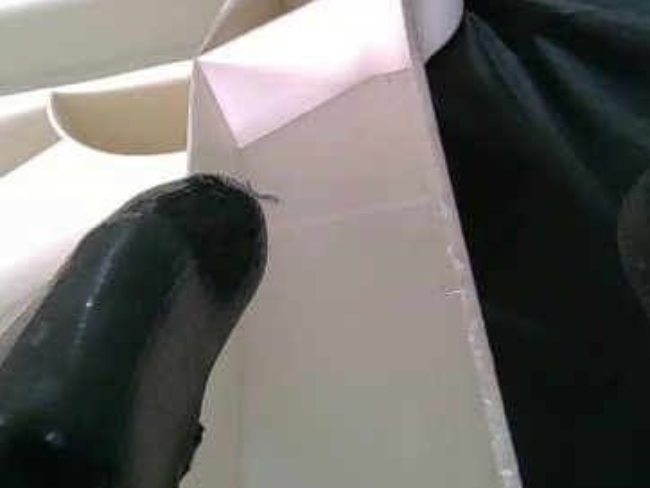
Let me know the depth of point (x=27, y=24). Approximately 219 mm.
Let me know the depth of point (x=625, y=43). Approximately 198 mm.
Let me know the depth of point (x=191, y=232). Approximately 81 mm.
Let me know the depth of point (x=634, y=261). Approximately 99 mm.
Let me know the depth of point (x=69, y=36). Approximately 222 mm.
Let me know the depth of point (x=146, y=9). Approximately 213 mm.
